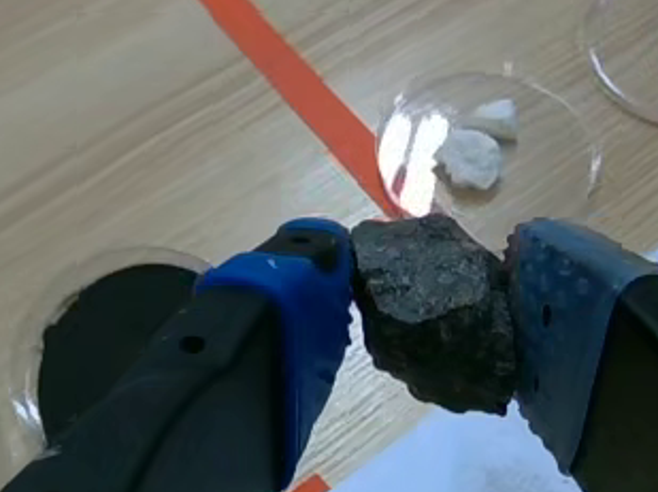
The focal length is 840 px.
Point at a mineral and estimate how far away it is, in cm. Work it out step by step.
Location: (429, 290)
Edge pixels: (424, 216), (443, 407)
Span in pixels = √((443 - 424)² + (407 - 216)²) = 192 px
Real span ≈ 3.6 cm
Depth = focal length × real span / span in pixels = 840 × 3.6 / 192 = 15.8 cm
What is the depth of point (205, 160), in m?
0.36
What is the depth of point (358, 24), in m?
0.40
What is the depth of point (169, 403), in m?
0.09
